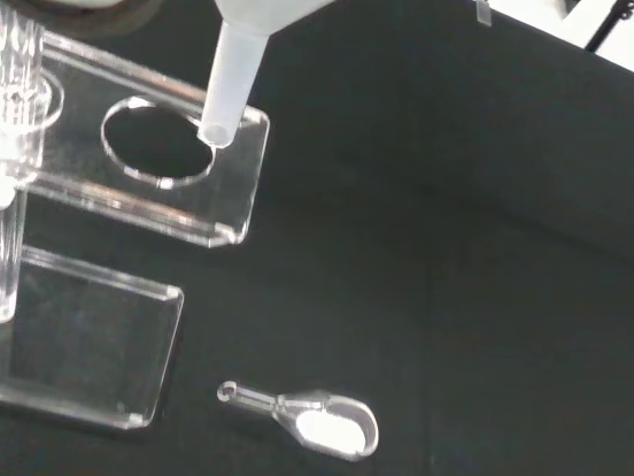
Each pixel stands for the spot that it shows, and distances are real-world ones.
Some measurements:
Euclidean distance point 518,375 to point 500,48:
423 millimetres
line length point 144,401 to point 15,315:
91 millimetres
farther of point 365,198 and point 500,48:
point 500,48
